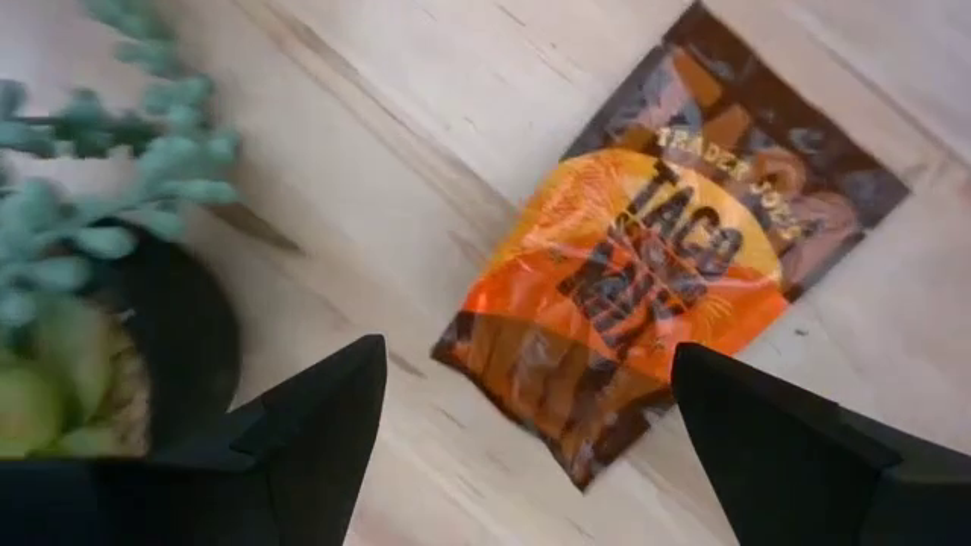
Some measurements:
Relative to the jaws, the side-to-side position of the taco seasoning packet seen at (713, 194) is 2.1 inches to the right.
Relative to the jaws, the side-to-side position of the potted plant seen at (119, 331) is 4.1 inches to the left.
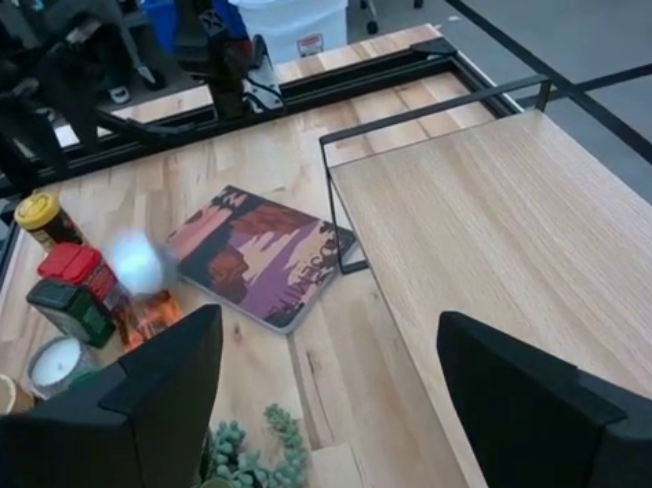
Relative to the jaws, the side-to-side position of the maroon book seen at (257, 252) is 2.1 inches to the left.
